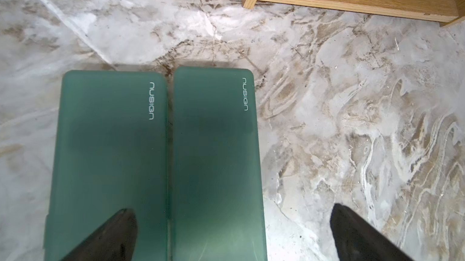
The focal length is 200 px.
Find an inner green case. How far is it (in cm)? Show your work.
Position in the image: (218, 225)
Opposite edges: (172, 172), (260, 171)
Span in pixels = sqrt((260 - 172)**2 + (172 - 171)**2) = 88 px
Real span ~ 6.7 cm
Distance from the camera = focal length * real span / span in pixels = 200 * 6.7 / 88 = 15.2 cm
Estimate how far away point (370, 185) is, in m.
0.214
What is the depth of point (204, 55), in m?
0.196
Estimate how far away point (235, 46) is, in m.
0.206
